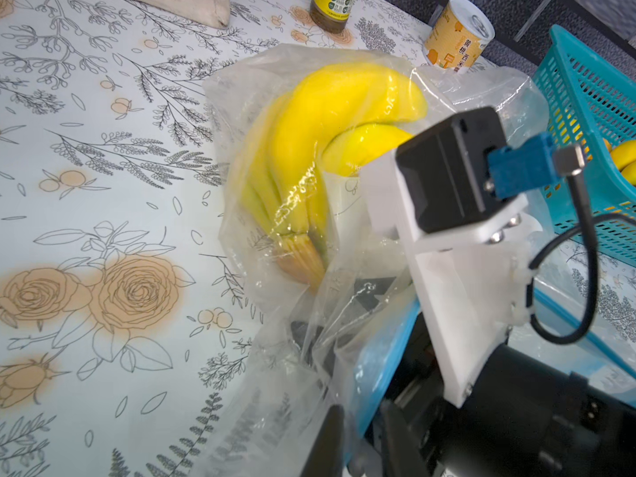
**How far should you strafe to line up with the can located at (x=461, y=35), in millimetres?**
right by 131 millimetres

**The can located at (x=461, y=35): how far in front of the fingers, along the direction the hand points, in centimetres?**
about 39.0 centimetres

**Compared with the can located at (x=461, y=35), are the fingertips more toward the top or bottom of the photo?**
bottom

